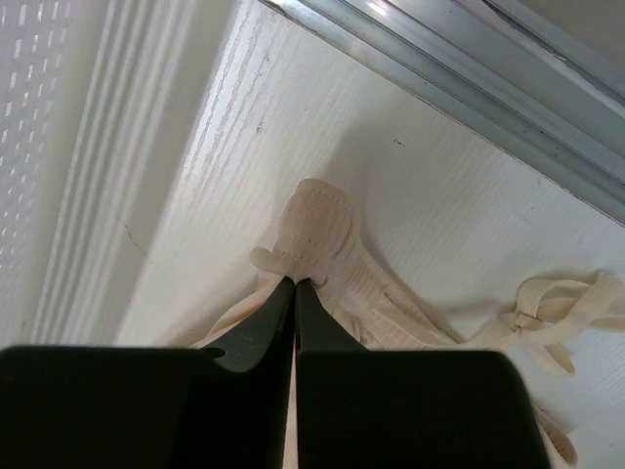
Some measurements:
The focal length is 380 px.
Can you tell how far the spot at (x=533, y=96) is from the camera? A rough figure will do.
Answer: Roughly 193 millimetres from the viewpoint.
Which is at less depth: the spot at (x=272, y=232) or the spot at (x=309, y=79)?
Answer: The spot at (x=309, y=79) is closer to the camera.
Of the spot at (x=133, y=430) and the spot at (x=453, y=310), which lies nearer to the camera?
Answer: The spot at (x=133, y=430) is the nearer one.
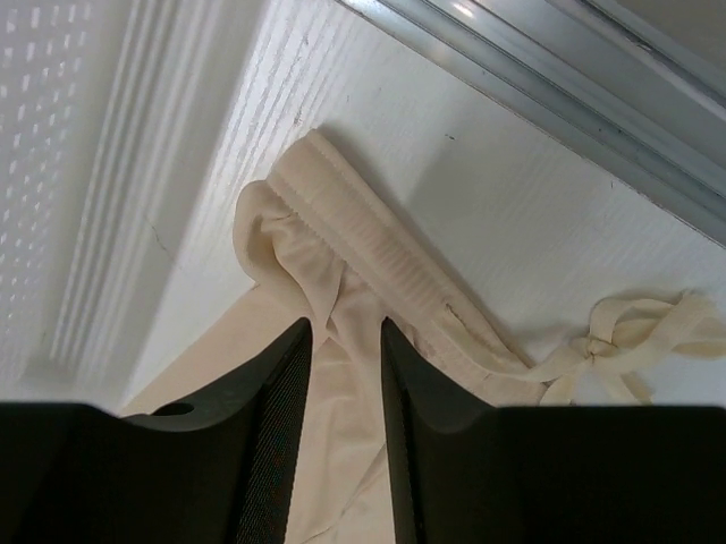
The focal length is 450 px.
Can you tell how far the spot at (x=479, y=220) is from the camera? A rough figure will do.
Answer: Roughly 215 millimetres from the viewpoint.
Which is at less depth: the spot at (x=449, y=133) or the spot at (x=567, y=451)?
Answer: The spot at (x=567, y=451) is closer to the camera.
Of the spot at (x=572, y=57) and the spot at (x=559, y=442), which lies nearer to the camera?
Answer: The spot at (x=559, y=442) is the nearer one.
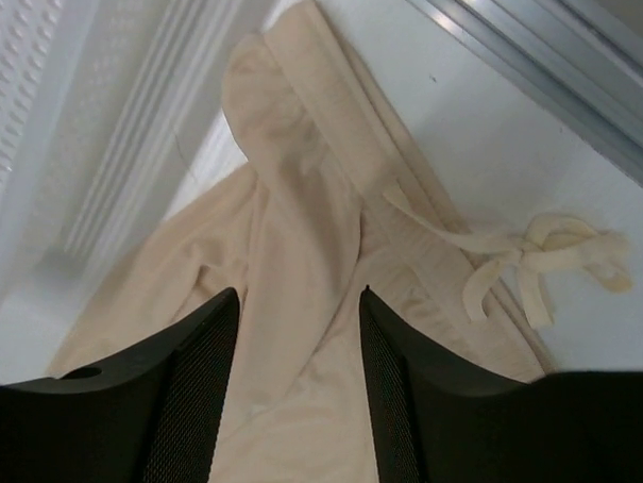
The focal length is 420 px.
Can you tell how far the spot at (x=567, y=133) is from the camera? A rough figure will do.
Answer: Roughly 235 millimetres from the viewpoint.
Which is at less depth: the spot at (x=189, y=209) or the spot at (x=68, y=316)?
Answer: The spot at (x=189, y=209) is closer to the camera.
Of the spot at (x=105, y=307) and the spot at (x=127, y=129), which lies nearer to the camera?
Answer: The spot at (x=127, y=129) is the nearer one.
